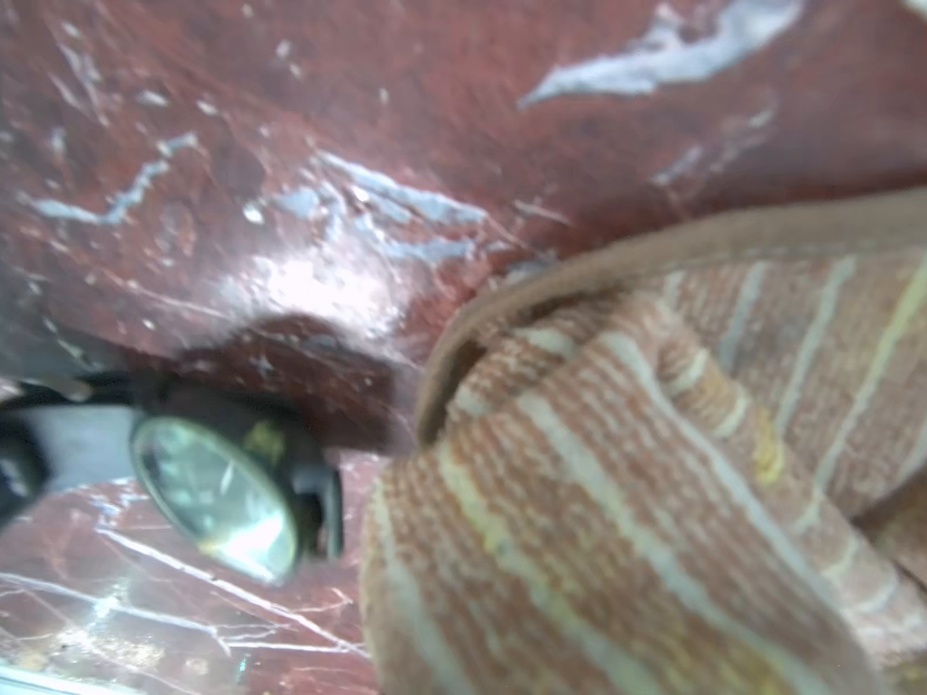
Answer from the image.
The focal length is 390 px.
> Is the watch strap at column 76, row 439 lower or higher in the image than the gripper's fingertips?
higher
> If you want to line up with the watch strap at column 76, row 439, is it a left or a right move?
left
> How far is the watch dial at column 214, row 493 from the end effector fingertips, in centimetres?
5.8 cm
